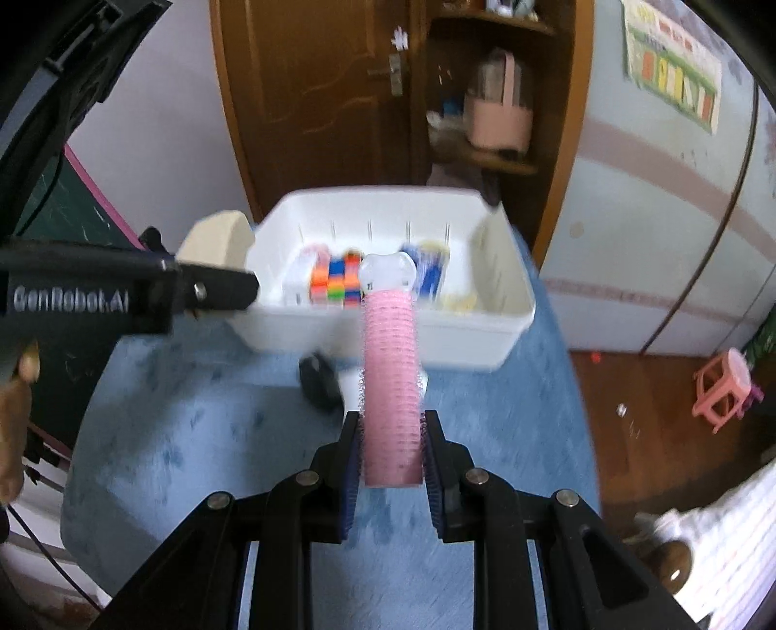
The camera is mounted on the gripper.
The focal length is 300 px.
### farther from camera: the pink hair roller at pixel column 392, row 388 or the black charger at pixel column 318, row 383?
The black charger

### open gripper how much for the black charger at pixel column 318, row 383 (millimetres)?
Approximately 34 millimetres

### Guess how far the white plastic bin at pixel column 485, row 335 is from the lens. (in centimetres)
Approximately 24.5 centimetres

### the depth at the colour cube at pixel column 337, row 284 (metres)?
Approximately 0.303 metres

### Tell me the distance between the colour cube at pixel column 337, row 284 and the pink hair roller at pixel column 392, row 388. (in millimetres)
Approximately 213 millimetres

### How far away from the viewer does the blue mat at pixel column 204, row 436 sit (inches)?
Approximately 9.9 inches

